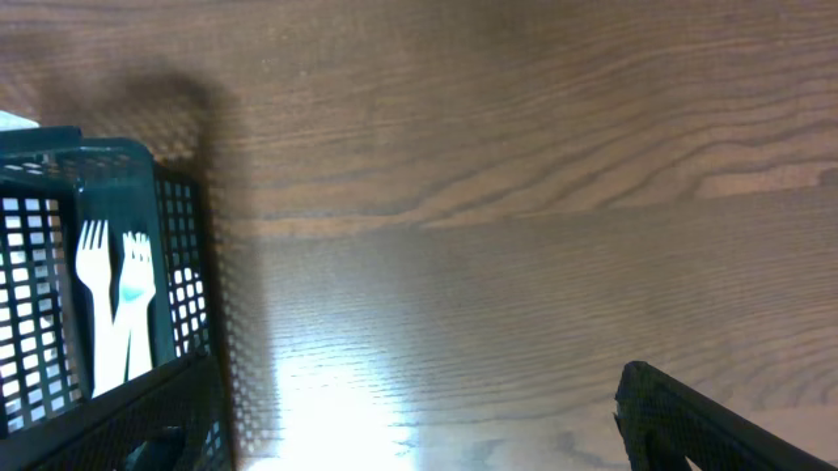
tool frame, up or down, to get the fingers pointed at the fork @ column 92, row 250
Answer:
down
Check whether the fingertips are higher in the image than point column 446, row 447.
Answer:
yes
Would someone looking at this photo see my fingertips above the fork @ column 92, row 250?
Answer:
no
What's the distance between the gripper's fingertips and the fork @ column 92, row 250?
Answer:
352 mm
